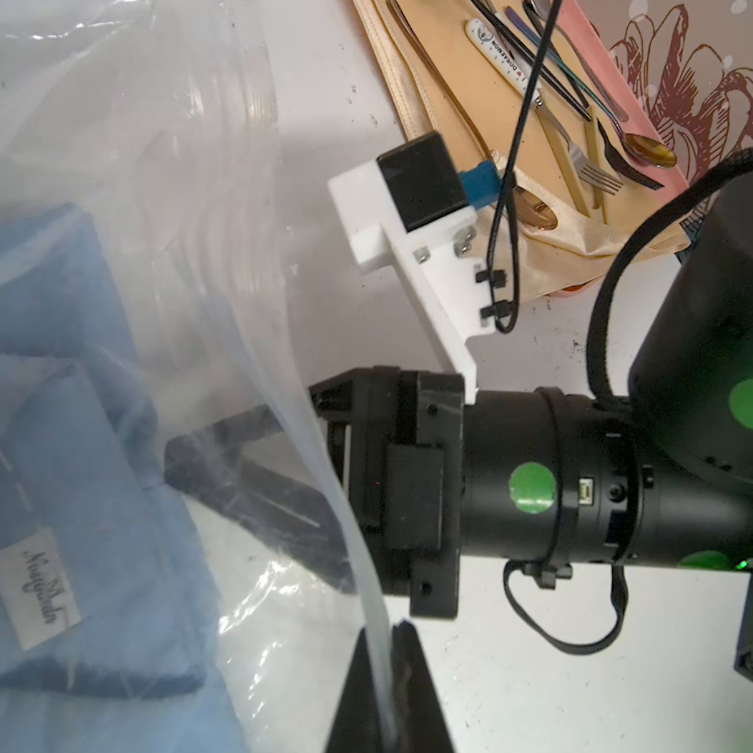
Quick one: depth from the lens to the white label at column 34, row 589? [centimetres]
around 15.3 centimetres
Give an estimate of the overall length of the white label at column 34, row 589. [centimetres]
around 3.0 centimetres
